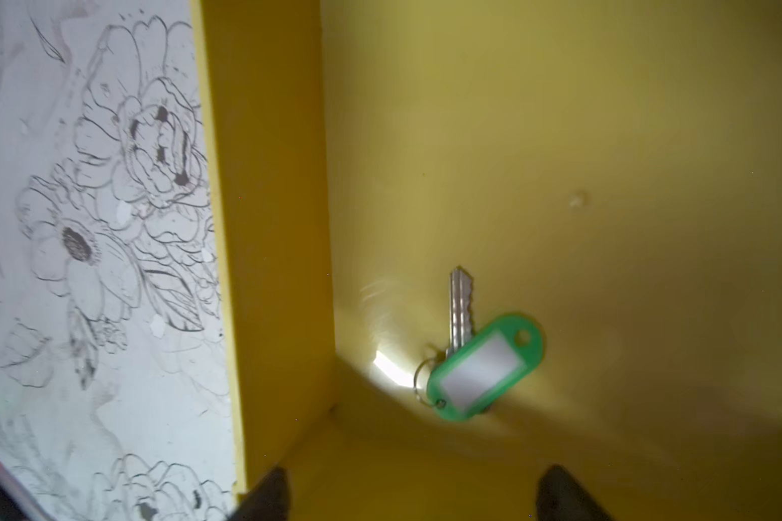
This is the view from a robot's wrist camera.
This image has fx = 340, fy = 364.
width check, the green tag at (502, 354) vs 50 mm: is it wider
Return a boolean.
False
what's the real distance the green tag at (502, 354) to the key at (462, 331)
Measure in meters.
Estimated: 0.017 m.
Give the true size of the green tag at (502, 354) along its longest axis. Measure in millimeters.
Best guess, 50 mm.
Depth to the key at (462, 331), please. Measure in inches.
Close to 5.1 in.
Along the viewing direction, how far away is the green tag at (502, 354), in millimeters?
I'd say 125 mm.
